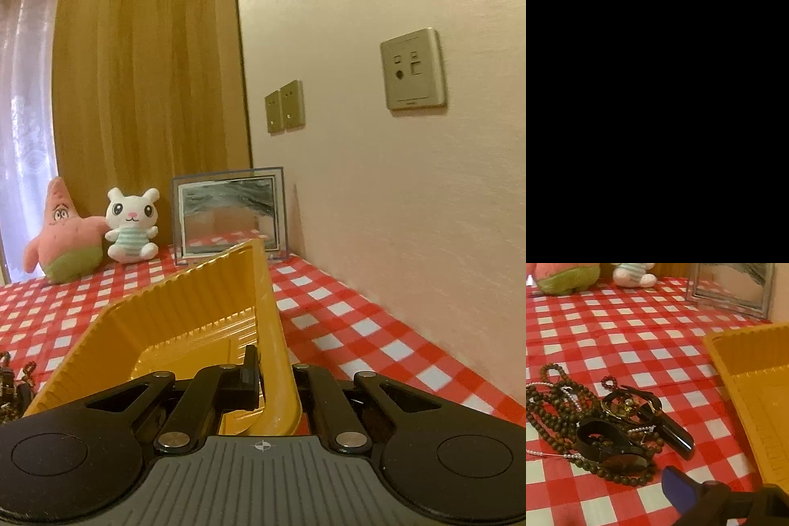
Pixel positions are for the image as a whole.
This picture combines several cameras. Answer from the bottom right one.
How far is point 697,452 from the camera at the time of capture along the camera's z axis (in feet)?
0.913

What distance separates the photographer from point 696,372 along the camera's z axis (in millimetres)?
393

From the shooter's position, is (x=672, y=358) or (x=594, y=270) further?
(x=594, y=270)

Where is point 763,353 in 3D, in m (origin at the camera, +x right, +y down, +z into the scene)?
(0.170, -0.063, 0.389)

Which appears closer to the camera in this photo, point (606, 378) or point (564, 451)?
point (564, 451)

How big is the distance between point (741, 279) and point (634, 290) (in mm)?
264

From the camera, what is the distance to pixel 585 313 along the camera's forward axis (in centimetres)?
48.4

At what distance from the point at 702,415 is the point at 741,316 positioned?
0.382 metres

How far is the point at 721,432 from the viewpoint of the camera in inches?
12.16

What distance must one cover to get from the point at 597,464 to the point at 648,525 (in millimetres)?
75

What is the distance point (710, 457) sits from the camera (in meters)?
0.277

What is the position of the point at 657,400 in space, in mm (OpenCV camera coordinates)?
(0, 6, 274)

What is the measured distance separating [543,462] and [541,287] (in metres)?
0.437

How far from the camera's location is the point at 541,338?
396 millimetres

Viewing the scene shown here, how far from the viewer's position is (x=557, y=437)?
25.3cm

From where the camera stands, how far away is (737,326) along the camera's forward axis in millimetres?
553

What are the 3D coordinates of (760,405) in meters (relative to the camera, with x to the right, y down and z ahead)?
(0.146, 0.013, 0.347)

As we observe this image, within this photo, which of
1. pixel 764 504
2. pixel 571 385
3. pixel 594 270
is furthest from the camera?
pixel 594 270

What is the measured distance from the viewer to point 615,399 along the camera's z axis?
0.303m

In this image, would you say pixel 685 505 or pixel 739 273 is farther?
pixel 739 273

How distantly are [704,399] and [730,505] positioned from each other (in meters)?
0.266

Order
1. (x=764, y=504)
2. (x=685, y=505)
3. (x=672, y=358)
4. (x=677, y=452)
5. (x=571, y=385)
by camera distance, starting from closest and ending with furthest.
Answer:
(x=764, y=504)
(x=685, y=505)
(x=677, y=452)
(x=571, y=385)
(x=672, y=358)

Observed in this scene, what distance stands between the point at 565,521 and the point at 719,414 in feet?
0.732
